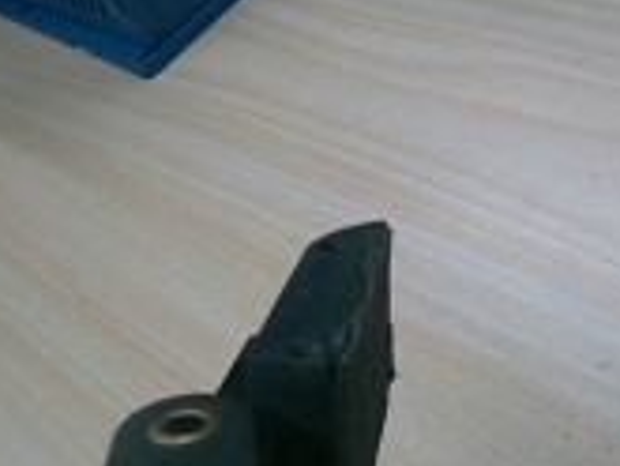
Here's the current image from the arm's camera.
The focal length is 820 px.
Query: Looking at this photo, what's the depth of the spot at (88,291)?
Result: about 234 mm
Query: So is the spot at (118,193) further from the camera than 420 mm, would you say? Reply YES or NO.
Result: NO
Query: Which would the camera see as farther away: the spot at (546,434) or the spot at (178,99)?
Result: the spot at (178,99)
